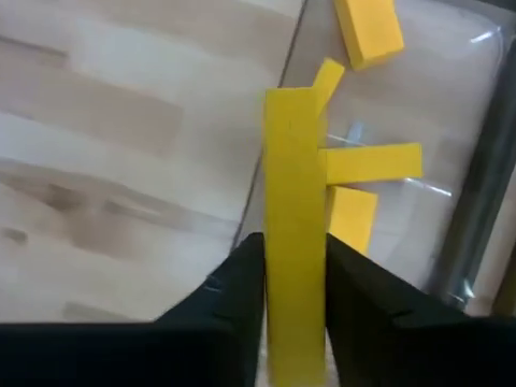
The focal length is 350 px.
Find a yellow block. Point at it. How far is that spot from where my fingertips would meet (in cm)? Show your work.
Where the fingertips would meet: pixel (298, 251), depth: about 10.9 cm
Yellow block: pixel (369, 23), depth: about 23.1 cm
Ahead = object depth - fingertip depth = 23.1 - 10.9 = 12.2 cm
Right of the fingertips: about 5.9 cm
Down from the fingertips: about -13.1 cm
Straight-line distance = sqrt(ahead^2 + right^2 + down^2) = sqrt(12.2^2 + 5.9^2 + (-13.1)^2) = 18.8 cm
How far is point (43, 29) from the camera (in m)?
0.265
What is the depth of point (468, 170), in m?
0.272
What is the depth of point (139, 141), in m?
0.272
